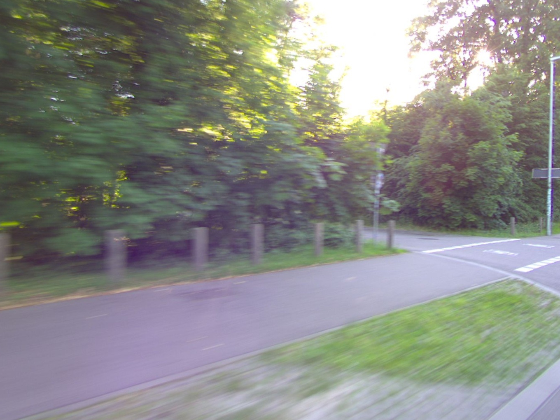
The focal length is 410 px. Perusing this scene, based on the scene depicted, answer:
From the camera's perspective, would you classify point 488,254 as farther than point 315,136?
No

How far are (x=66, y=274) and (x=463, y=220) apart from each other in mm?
18711

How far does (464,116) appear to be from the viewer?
2059 centimetres

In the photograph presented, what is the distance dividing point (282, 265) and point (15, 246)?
4860 millimetres

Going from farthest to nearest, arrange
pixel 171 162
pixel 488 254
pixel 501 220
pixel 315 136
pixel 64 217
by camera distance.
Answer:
pixel 501 220 > pixel 315 136 > pixel 488 254 > pixel 171 162 > pixel 64 217

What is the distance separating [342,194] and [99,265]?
7419 millimetres

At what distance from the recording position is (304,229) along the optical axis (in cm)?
1207

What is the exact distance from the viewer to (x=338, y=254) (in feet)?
33.5

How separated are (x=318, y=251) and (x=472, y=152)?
11.9 m

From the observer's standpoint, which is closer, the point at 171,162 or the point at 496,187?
the point at 171,162

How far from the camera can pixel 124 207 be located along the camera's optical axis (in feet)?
22.7

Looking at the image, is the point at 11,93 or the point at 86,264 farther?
the point at 86,264

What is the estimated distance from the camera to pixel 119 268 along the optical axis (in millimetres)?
7195

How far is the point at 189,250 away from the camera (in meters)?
11.4

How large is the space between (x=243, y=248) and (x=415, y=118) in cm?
2389

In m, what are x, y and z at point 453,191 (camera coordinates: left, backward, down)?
(-8.55, -20.60, -0.88)

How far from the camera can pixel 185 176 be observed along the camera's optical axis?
9.03 meters

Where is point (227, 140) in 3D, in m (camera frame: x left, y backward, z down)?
(1.14, -8.87, -1.46)

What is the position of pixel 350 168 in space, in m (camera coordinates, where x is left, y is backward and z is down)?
(-2.07, -12.24, -1.19)

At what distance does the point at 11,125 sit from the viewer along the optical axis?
637 centimetres

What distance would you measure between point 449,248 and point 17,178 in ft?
37.1

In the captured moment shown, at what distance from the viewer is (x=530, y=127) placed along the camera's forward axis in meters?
24.0

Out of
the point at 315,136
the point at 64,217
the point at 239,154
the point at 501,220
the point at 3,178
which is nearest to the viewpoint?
the point at 3,178
